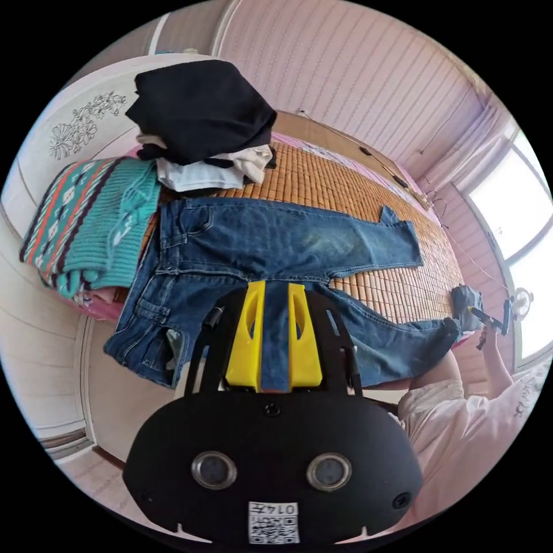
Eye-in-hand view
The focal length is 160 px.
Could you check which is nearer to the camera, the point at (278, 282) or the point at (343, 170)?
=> the point at (278, 282)
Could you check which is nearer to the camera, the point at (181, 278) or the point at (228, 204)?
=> the point at (181, 278)
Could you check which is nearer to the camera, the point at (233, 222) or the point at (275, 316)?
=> the point at (275, 316)
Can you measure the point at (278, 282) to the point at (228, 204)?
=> around 11.7 in
